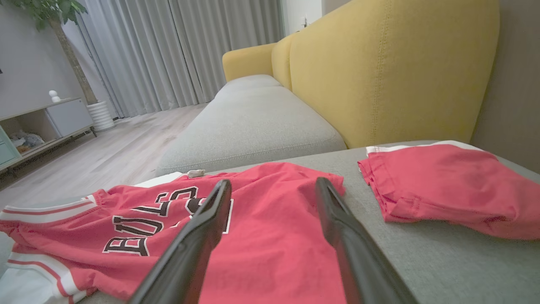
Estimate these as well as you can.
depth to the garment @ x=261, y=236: 0.22 m
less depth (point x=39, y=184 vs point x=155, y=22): point x=39, y=184
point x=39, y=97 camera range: 2.13 m
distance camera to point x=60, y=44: 2.47 m
